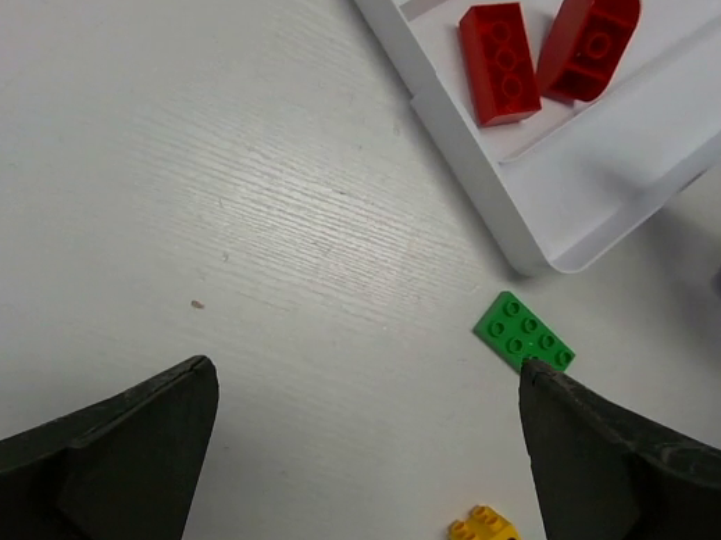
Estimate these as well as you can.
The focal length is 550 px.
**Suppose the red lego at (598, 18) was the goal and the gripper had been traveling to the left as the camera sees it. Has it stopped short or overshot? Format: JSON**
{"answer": "overshot"}

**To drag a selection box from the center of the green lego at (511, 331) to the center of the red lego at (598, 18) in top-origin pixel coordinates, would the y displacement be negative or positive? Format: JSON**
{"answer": "negative"}

